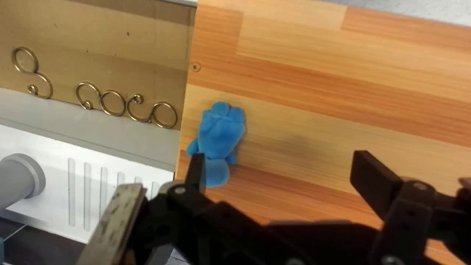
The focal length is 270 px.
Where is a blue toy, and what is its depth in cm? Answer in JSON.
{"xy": [220, 136], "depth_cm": 21.9}
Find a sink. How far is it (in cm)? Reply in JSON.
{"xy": [51, 182], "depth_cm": 29.5}
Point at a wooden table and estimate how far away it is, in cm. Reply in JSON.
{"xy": [349, 99], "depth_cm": 21.0}
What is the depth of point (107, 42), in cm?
32.8
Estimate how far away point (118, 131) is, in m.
0.325
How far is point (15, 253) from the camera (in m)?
0.293
